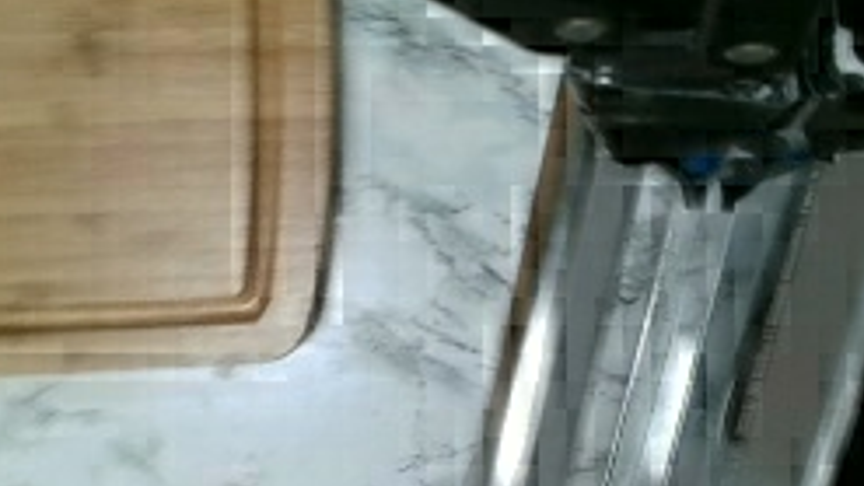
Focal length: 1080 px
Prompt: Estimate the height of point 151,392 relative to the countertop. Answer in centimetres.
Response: roughly 0.0 centimetres

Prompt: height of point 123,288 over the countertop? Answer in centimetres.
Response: roughly 2.0 centimetres

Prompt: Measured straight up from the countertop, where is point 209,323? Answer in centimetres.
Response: roughly 1.9 centimetres

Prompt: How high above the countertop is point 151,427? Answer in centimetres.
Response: roughly 0.0 centimetres

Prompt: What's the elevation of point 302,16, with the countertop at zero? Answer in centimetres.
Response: roughly 2.0 centimetres

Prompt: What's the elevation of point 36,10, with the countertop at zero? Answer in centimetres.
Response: roughly 2.0 centimetres

